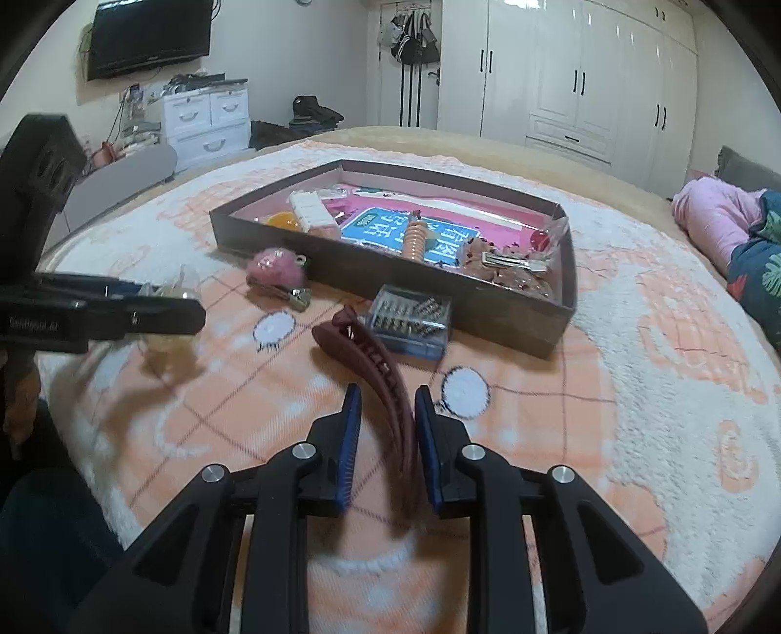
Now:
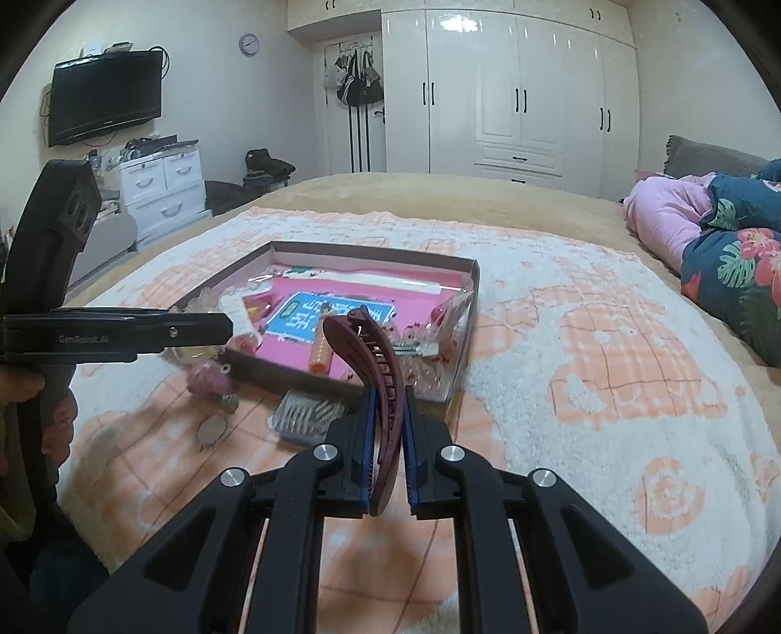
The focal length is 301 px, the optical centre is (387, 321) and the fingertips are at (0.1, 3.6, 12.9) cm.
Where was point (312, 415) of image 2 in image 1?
[413, 314]
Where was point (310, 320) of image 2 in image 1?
[392, 231]
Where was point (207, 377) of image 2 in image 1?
[275, 267]
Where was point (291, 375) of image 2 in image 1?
[387, 269]
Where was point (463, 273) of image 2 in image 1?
[544, 215]
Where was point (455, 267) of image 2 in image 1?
[536, 208]
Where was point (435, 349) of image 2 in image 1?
[543, 267]
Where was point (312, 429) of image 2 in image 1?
[414, 328]
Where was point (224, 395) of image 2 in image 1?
[295, 289]
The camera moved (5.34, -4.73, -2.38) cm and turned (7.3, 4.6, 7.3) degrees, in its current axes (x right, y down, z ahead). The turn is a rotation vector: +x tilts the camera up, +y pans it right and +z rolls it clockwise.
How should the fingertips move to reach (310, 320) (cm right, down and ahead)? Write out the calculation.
Same point in image 1: (392, 231)
Lens distortion: small
Corrected for the turn = (392, 231) rotated by (-7.3, -4.6, -7.3) degrees = (359, 273)
Disparity in x = 359 - 310 = 49 px
Pixels from centre = 359 - 387 = -28 px
Depth = (focal length · move right - pixels from centre · move ahead) / disparity = (301 · 5.34 - (-28) · (-2.38)) / 49 = (1607.34 - 66.64) / 49 = 1540.7 / 49 = 31.4 cm
Right of the camera ≈ -8.2 cm
Down from the camera ≈ 0.0 cm
Offset = (right, down, depth) - fingertips = (-8.2, 0.0, 31.4) - (0.1, 3.6, 12.9) = (-8.3, -3.6, 18.5) cm
Between the fingers? no
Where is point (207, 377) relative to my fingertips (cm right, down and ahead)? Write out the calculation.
Same point in image 1: (275, 267)
Lens distortion: too large to triangulate
Depth ≈ 20.0 cm
Right of the camera ≈ -14.0 cm
Down from the camera ≈ 4.4 cm
Offset = (right, down, depth) - fingertips = (-14.0, 4.4, 20.0) - (0.1, 3.6, 12.9) = (-14.1, 0.8, 7.1) cm
Between the fingers? no
